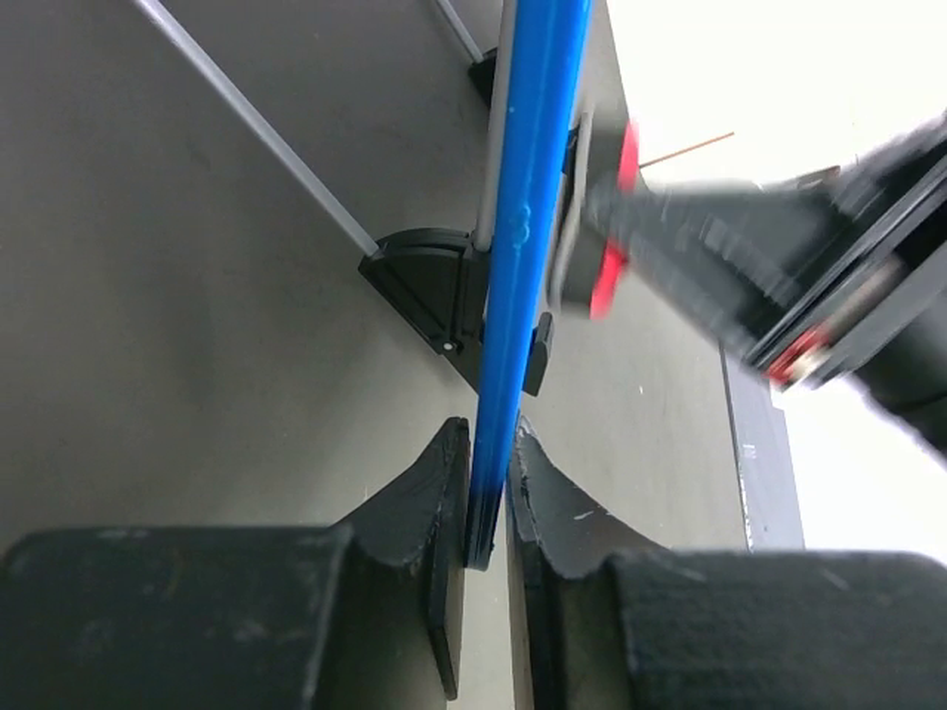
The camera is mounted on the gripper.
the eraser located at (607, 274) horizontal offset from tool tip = 0.049m right
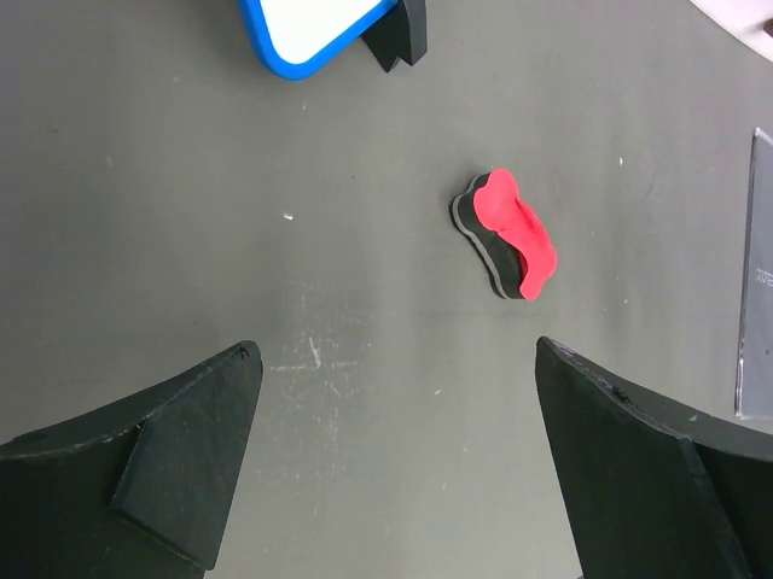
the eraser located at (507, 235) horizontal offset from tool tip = 0.060m right
